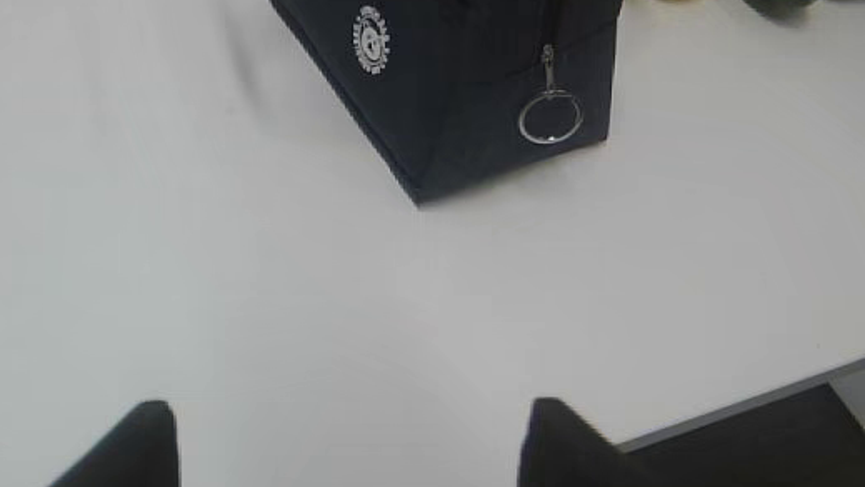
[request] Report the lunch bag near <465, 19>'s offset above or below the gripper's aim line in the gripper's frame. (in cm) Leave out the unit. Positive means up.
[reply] +3.6
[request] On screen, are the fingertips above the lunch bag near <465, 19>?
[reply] no
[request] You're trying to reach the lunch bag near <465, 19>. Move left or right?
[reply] right
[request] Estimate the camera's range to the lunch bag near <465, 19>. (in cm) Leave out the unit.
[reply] 34.4
